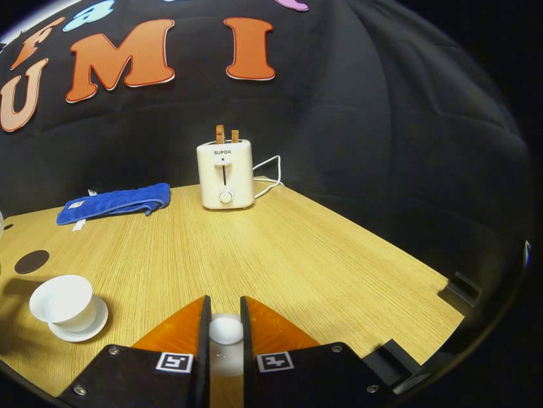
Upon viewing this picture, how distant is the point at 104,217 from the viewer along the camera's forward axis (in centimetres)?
42.6

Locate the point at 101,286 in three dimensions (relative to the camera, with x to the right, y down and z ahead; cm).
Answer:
(-22.4, 13.2, 19.2)

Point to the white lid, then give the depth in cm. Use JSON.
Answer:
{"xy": [226, 330], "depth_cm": 10.4}

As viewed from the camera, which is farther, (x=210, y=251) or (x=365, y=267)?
(x=210, y=251)

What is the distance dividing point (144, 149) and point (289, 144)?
51.8cm

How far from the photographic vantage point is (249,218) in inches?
17.68

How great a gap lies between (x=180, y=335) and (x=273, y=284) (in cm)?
17.2

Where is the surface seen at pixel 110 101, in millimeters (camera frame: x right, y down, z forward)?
(-470, -380, 431)

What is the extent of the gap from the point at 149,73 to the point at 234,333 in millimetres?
734

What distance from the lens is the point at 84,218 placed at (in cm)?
39.5

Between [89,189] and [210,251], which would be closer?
[210,251]

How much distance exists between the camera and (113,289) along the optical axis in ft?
0.64

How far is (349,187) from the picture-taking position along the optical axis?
0.70 metres

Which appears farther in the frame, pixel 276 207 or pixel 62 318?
pixel 276 207

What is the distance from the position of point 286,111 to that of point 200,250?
2.048 ft

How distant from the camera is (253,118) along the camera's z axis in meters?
0.67

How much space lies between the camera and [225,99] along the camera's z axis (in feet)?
1.95

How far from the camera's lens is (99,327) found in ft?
0.38

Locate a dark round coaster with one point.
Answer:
[32,261]
